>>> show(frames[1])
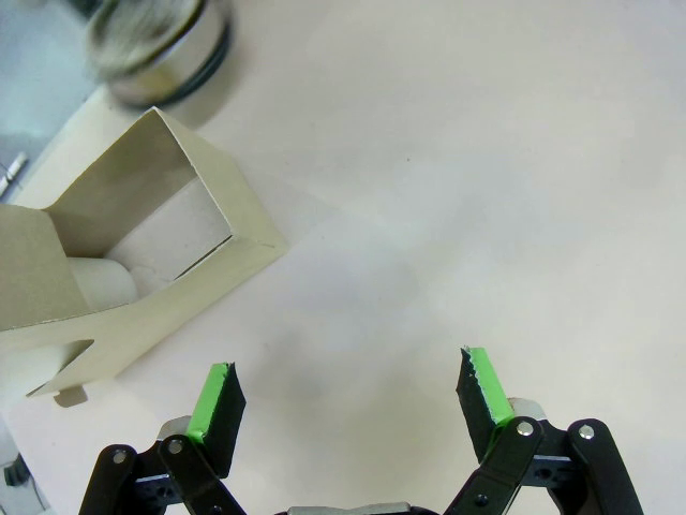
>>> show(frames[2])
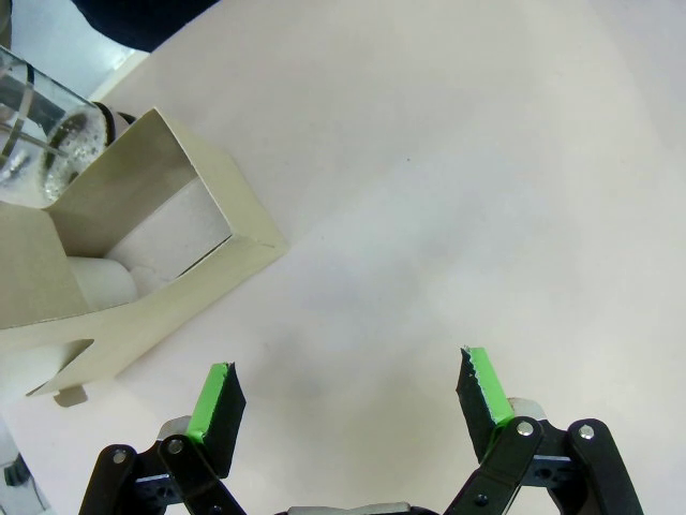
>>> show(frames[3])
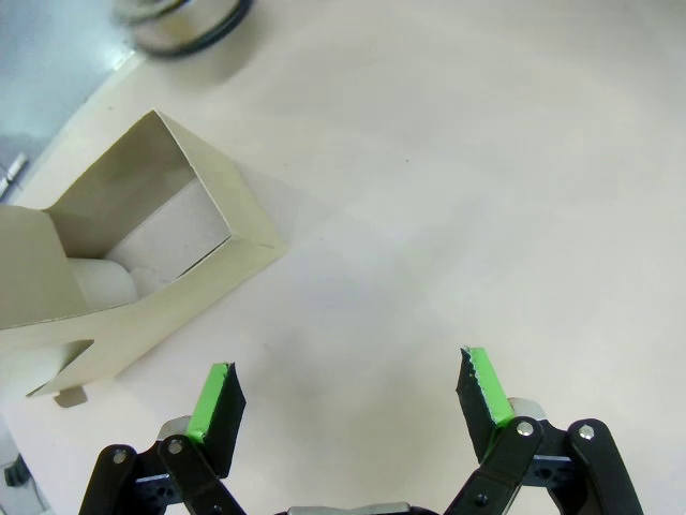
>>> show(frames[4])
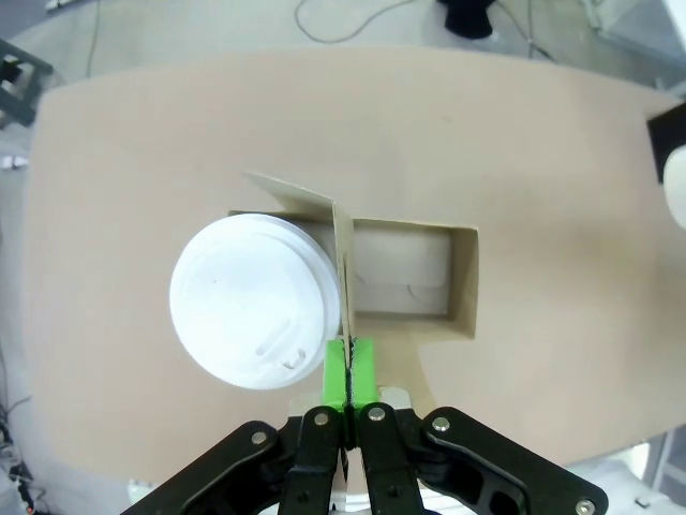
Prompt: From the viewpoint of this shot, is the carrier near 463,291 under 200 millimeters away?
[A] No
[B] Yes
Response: A

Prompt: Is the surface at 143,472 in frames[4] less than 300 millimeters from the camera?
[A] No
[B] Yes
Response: A

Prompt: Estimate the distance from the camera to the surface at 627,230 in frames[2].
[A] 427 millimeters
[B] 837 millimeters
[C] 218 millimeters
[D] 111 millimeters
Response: C

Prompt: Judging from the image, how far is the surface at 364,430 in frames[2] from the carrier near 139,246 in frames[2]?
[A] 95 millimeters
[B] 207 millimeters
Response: B

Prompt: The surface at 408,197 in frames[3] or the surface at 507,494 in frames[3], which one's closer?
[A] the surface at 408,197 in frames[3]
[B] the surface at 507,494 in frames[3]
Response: B

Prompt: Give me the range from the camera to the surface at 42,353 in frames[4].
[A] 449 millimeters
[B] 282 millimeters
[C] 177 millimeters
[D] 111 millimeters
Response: A

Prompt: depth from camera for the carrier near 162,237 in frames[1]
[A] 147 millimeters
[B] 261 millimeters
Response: B

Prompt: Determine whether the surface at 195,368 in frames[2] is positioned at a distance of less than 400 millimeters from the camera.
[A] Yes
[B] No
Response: A

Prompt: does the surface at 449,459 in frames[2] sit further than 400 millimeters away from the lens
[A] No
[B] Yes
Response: A

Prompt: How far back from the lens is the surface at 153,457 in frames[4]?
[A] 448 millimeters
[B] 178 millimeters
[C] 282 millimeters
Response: A

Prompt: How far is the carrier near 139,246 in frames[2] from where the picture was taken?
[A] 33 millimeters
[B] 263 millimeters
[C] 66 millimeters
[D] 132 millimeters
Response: B

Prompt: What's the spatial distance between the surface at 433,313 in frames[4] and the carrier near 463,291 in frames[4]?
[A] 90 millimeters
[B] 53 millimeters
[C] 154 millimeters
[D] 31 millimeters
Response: B

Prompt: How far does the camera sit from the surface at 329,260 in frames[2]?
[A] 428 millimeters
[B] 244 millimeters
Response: B

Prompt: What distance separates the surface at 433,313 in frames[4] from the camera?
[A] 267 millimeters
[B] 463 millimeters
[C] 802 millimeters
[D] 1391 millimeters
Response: B

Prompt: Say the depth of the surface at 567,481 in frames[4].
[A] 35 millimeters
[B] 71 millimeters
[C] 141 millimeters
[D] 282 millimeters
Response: B

